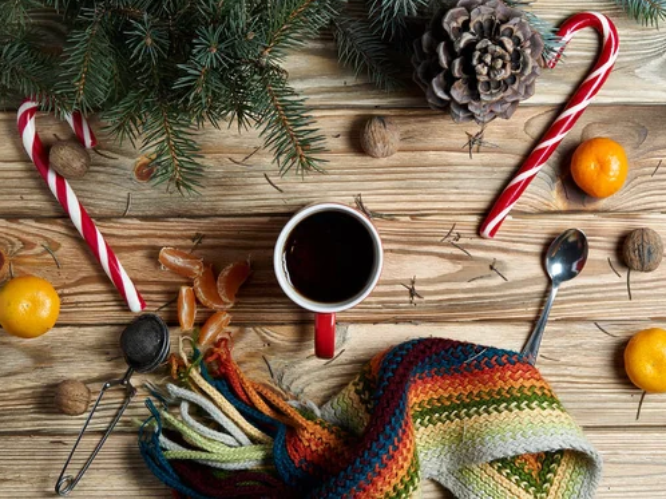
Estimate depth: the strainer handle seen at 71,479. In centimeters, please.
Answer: 92.1 cm
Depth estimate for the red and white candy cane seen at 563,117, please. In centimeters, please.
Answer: 89.8 cm
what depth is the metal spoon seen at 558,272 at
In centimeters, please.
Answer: 91.1 cm
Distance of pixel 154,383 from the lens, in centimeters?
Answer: 92.3 cm
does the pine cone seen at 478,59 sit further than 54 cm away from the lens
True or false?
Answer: True
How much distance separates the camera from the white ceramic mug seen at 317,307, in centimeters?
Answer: 86.7 cm
